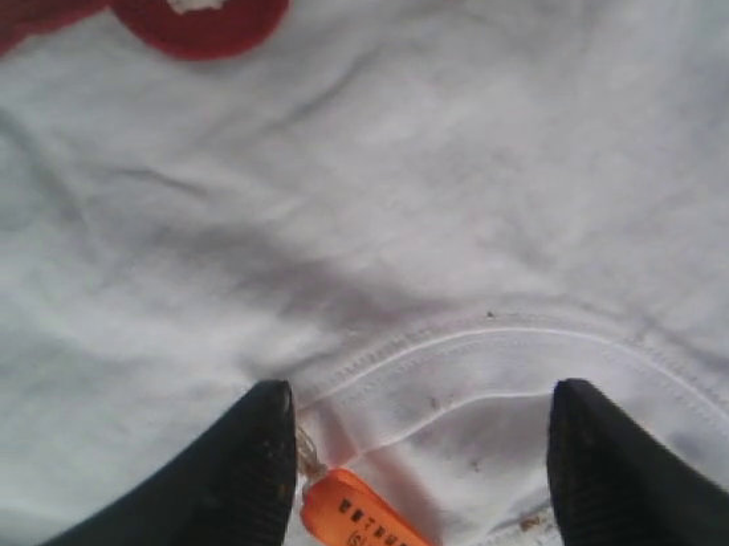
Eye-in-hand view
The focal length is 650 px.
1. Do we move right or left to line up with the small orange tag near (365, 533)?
left
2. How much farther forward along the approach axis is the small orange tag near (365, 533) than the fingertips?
about 0.011 metres
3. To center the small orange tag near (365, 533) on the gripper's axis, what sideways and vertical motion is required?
0.013 metres to the left, 0.035 metres down
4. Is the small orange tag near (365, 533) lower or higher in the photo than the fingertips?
lower
